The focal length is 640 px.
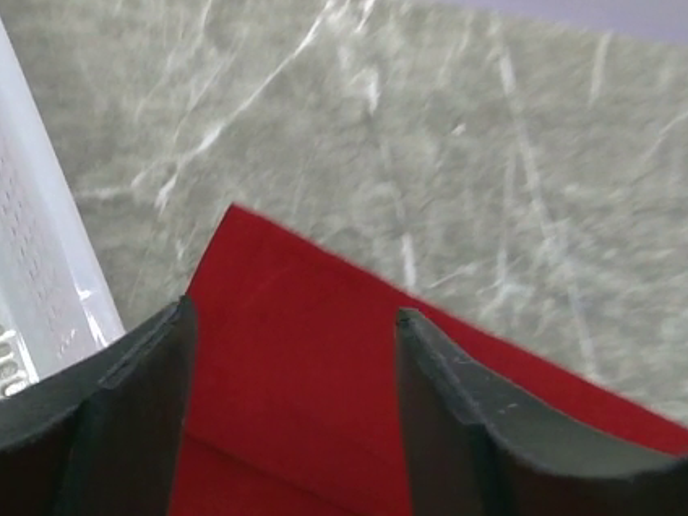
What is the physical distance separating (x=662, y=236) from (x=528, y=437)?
40.8 cm

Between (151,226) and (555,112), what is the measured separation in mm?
278

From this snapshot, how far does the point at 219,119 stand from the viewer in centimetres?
36.0

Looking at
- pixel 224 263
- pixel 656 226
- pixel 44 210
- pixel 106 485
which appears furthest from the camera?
pixel 656 226

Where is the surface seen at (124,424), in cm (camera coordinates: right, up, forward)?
(-3.4, -2.6, 9.8)

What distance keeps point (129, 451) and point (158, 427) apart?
1.7 centimetres

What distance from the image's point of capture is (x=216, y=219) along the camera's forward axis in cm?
34.5

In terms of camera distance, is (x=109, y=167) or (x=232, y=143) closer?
(x=109, y=167)

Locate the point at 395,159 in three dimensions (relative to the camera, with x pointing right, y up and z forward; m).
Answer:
(0.031, 0.060, 0.388)

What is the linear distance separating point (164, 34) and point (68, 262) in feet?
0.643

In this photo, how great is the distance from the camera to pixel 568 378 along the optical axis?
381 mm

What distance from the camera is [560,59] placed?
44.6 cm

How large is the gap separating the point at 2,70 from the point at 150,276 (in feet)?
0.428

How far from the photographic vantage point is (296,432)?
326mm

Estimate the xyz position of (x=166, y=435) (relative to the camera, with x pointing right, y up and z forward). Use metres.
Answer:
(-0.035, -0.035, 0.123)

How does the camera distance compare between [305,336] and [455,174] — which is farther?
[455,174]

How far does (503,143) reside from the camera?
41.5 cm

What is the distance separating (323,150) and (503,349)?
0.157m

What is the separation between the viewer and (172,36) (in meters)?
0.364

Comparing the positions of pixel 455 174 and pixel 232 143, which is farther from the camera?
pixel 455 174

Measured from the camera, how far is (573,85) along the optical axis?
0.444 metres

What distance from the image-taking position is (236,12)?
0.380m

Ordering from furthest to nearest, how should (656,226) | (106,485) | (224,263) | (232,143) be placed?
(656,226), (232,143), (224,263), (106,485)
